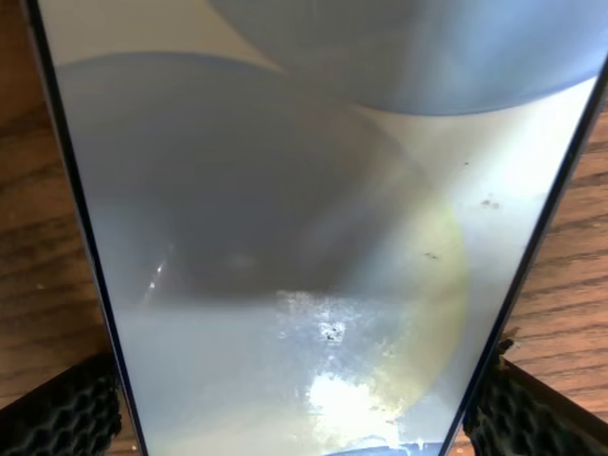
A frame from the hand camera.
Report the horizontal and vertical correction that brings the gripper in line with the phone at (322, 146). 0.8 cm right and 5.6 cm up, then it's aligned.
